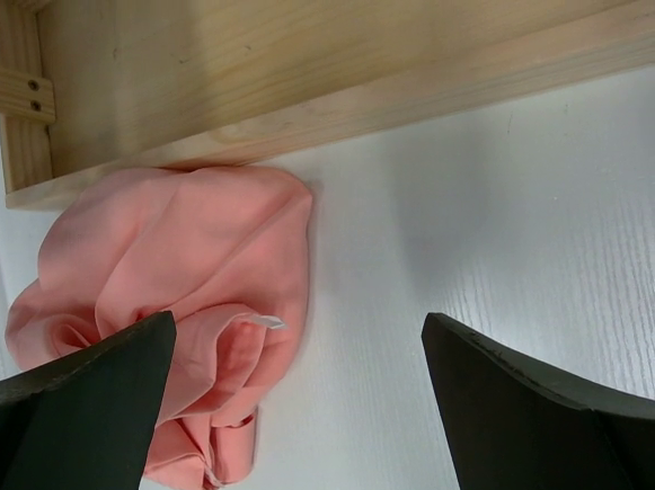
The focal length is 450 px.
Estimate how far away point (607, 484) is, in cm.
6.4
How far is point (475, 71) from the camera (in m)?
0.242
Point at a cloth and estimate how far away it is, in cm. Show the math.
Pixel: (205, 245)
Endpoints: (40, 258), (294, 354)
Apparent span = sqrt((294 - 40)**2 + (354 - 258)**2) = 272 px
Actual span ~ 22.4 cm
Distance = focal length * actual span / apparent span = 450 * 22.4 / 272 = 37.1 cm
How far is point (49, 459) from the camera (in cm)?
7.9
